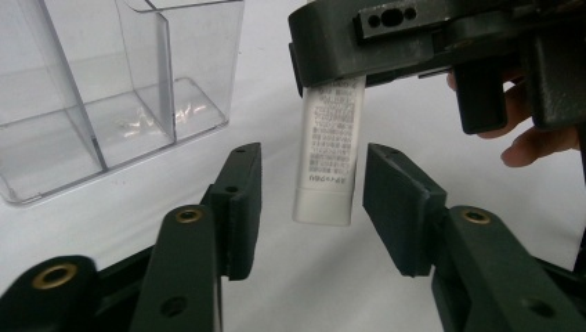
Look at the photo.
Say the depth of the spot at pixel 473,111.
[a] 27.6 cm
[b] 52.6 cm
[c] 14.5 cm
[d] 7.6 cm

[c] 14.5 cm

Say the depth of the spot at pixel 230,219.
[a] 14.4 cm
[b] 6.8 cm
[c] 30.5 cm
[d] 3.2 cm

[b] 6.8 cm

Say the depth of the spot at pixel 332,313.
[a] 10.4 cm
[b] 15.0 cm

[b] 15.0 cm

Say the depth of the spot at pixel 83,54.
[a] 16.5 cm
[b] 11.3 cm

[b] 11.3 cm

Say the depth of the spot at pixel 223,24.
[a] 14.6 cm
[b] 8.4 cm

[a] 14.6 cm

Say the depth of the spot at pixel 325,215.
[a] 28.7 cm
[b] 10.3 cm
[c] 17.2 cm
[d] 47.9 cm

[b] 10.3 cm

